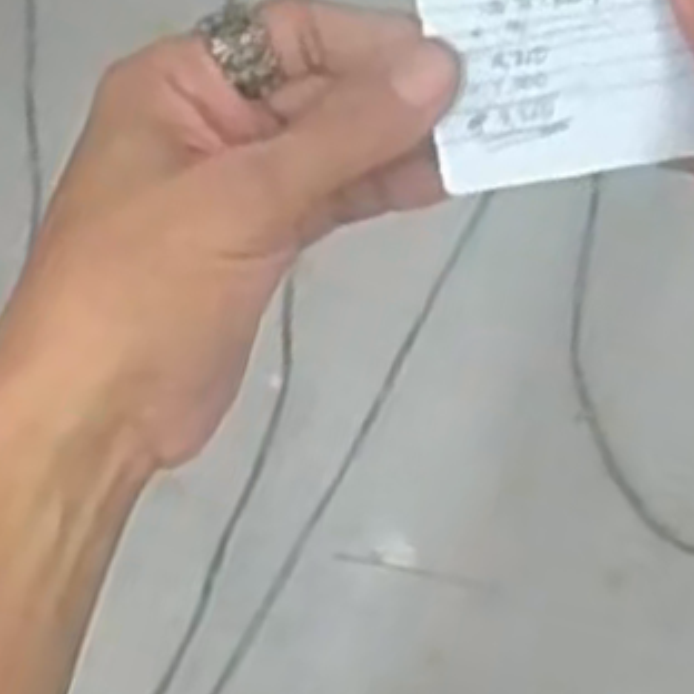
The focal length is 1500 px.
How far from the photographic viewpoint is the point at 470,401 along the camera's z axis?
61.33 inches

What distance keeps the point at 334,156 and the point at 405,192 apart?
72 mm

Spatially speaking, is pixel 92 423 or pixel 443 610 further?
pixel 443 610

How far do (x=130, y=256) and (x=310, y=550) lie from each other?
1215 mm

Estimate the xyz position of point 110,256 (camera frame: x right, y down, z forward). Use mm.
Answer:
(-54, -21, 349)

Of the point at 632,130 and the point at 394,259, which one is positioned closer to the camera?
the point at 632,130

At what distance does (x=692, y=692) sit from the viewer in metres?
1.49

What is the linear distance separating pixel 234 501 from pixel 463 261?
0.35 metres

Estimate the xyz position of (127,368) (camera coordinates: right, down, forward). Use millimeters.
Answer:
(-50, 5, 356)

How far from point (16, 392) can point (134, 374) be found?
2.6 cm

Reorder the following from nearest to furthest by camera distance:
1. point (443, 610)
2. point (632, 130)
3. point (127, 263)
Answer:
point (127, 263), point (632, 130), point (443, 610)

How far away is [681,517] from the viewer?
1.51m

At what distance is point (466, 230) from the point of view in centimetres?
160.5

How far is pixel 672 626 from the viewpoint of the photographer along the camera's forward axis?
1.51m

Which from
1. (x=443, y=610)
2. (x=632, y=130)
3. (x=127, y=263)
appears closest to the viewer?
(x=127, y=263)

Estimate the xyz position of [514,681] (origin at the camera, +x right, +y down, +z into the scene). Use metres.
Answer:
(0.170, 0.338, 1.514)

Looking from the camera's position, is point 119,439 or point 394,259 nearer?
point 119,439

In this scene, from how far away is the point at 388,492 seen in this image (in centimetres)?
154.5

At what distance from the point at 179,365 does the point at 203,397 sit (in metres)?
0.01

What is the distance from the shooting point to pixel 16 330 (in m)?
0.35

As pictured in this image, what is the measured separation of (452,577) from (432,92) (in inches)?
46.70

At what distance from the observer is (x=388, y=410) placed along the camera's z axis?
5.138 ft

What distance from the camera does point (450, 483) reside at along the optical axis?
1537 millimetres
